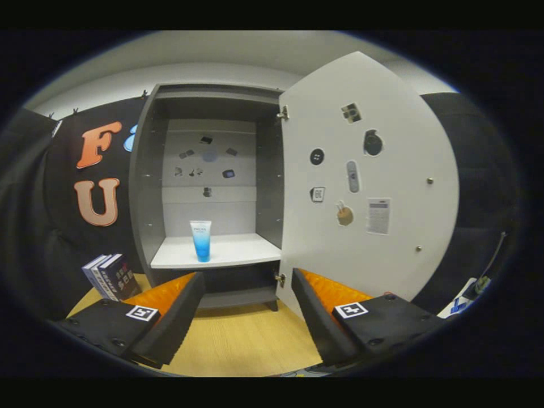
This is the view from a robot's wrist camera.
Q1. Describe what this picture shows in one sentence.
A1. A fisheye view past two gripper fingers shows an open grey cabinet with a tube standing on its shelf, a white door covered in stickers, and dark fabric with large letters on the left.

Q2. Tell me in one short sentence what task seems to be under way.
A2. The gripper seems to be either placing a tube in the open cabinet or taking it out.

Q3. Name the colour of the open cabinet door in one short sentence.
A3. The open cabinet door is white.

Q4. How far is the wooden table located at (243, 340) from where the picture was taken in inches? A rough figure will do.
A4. The distance between the camera and the wooden table located at (243, 340) comes out to 15 in.

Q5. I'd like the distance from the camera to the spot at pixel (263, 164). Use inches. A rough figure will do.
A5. The camera is separated from the spot at pixel (263, 164) by 25 in.

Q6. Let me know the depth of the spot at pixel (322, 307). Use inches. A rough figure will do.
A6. The depth of the spot at pixel (322, 307) is 3 in.

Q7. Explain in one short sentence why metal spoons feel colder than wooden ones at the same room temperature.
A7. Metal conducts heat away from your hand faster than wood does.

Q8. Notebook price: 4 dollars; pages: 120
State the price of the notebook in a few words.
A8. 4 dollars

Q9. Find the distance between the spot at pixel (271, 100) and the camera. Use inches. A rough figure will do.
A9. The camera sees the spot at pixel (271, 100) at a depth of 19 in.

